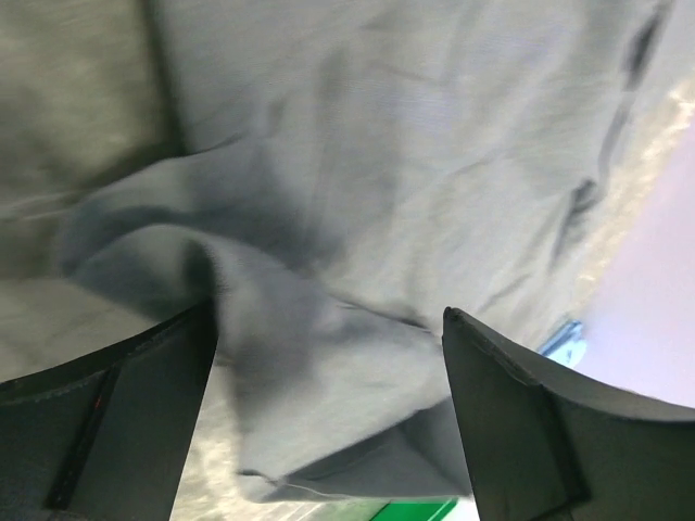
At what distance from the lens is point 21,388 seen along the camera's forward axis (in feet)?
0.240

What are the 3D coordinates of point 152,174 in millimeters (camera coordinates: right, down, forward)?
(-53, -24, 116)

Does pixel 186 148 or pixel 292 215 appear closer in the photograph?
pixel 186 148

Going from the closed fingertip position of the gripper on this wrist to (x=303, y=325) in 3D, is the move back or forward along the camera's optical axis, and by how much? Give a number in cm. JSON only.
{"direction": "forward", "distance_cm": 2.3}

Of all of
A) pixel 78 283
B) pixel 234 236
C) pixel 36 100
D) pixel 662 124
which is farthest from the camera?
pixel 662 124

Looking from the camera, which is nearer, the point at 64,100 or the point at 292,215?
the point at 64,100

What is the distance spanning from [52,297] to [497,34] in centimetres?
17.7

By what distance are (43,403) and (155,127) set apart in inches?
3.08

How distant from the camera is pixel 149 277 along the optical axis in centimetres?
12.8

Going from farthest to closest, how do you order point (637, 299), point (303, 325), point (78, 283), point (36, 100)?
point (637, 299) > point (303, 325) > point (78, 283) > point (36, 100)

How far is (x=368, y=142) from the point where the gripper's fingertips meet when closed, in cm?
6.3

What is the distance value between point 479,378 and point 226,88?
99 mm

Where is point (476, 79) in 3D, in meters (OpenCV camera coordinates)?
(0.051, -0.072, 0.167)

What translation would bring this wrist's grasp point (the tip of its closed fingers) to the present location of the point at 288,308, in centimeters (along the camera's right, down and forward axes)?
(-1.6, 0.0, 1.5)

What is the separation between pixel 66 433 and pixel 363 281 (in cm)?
16.3

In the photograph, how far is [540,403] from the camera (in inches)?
2.95

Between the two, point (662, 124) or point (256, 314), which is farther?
point (662, 124)

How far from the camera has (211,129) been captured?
0.117 meters

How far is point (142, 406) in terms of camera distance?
0.313ft

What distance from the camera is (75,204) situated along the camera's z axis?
115 millimetres

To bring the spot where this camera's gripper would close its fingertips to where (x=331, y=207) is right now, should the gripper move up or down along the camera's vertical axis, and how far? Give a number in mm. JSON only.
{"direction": "up", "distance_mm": 39}

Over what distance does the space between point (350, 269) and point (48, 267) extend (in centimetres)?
12.3

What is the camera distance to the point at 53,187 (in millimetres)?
109

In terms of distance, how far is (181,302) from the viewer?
5.44 inches

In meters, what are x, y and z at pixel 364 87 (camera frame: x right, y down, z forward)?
(0.006, -0.058, 0.140)

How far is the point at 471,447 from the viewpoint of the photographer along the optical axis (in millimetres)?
115

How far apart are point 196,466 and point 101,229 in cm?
17.5
